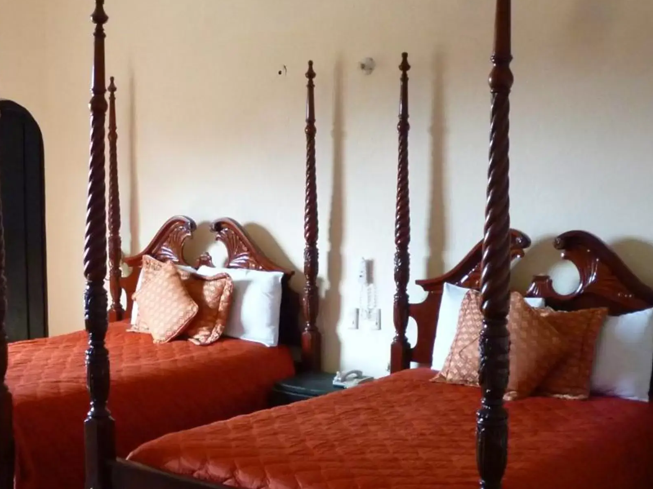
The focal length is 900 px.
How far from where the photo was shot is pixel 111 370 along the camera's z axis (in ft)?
12.2

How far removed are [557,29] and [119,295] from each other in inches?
108

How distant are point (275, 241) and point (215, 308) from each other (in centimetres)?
49

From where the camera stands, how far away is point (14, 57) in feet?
17.7

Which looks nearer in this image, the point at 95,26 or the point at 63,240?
the point at 95,26

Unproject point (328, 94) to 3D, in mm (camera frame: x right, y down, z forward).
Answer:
(5, -732, 4452)

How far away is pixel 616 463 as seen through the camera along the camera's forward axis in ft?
9.07

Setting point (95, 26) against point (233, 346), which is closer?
point (95, 26)

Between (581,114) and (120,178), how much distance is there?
2.68 meters

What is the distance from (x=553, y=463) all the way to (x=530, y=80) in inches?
73.4

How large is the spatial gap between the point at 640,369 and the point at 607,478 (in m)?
0.79

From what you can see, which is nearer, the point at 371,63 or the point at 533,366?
the point at 533,366

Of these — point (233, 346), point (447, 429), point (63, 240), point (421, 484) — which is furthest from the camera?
point (63, 240)

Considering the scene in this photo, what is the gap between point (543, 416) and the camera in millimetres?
3030

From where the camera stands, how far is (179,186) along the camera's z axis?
4.99m

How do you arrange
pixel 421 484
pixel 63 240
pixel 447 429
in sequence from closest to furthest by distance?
pixel 421 484, pixel 447 429, pixel 63 240

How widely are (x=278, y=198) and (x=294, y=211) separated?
119mm

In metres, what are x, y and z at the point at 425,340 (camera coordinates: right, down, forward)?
(0.45, 0.44, 4.07)

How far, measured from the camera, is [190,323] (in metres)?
4.42

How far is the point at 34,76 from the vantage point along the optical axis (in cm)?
545

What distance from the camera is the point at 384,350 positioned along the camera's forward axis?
4291mm

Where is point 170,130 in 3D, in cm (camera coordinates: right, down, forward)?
(-87, -63, 500)

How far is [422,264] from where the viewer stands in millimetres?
4162
